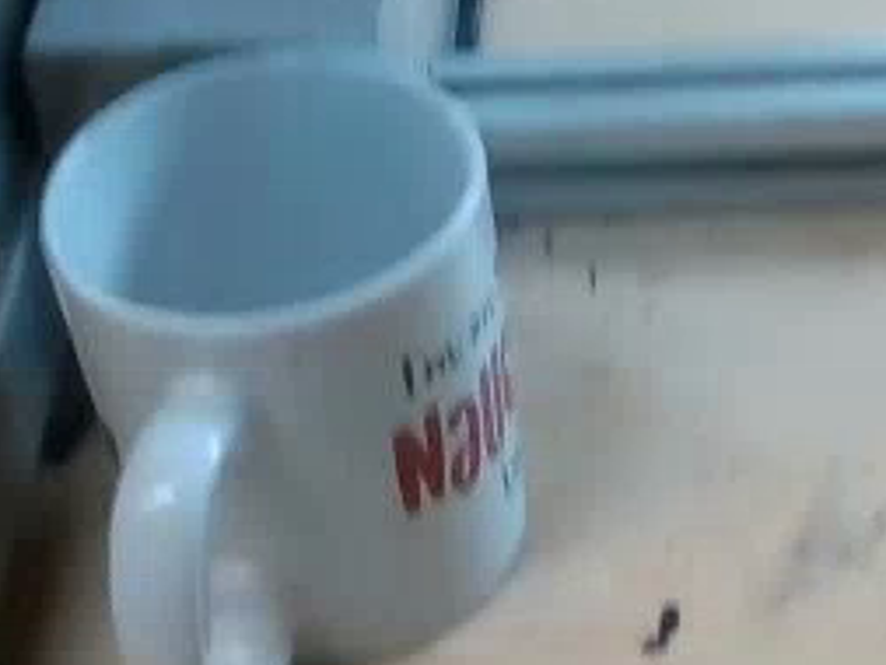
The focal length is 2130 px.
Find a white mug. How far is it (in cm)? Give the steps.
Location: (271, 250)
Edges: (237, 59), (350, 661)
Size in pixels = √((350 - 237)² + (661 - 59)²) = 613 px
True size ≈ 11.9 cm
Distance = focal length × true size / size in pixels = 2130 × 11.9 / 613 = 41.3 cm
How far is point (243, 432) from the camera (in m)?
0.368
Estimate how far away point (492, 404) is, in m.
0.403
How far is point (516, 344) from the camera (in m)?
0.490
